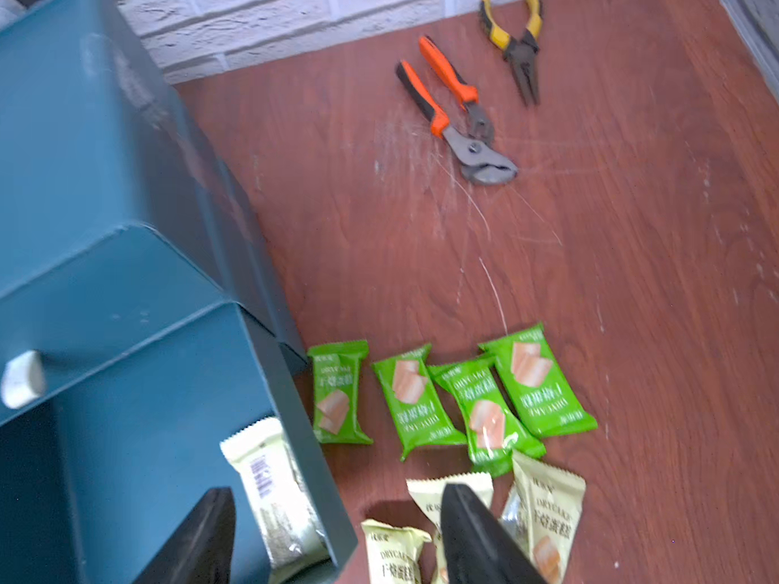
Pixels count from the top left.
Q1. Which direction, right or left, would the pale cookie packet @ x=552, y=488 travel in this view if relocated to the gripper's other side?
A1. left

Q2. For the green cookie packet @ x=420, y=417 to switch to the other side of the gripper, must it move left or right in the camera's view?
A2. left

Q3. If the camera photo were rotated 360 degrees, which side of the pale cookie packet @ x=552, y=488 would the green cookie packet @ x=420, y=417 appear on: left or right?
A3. left

